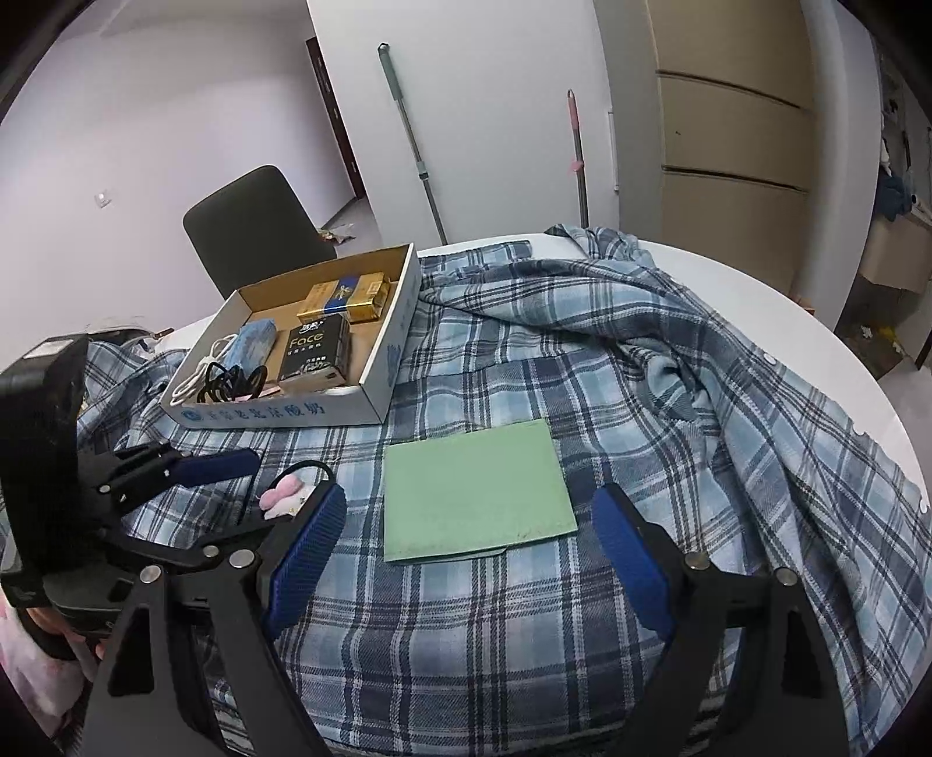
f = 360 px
A grasp on the green cloth requires a jaw opening of about 9.7 centimeters.
From the viewpoint of this photo, the bunny is 17.6 centimeters away.
The distance from the green cloth @ (475, 492) to the dark chair @ (256, 226) is 107.4 centimeters.
The Euclidean distance from the plaid shirt @ (669, 379) to the bunny @ (282, 495) measures 22.9 centimeters.
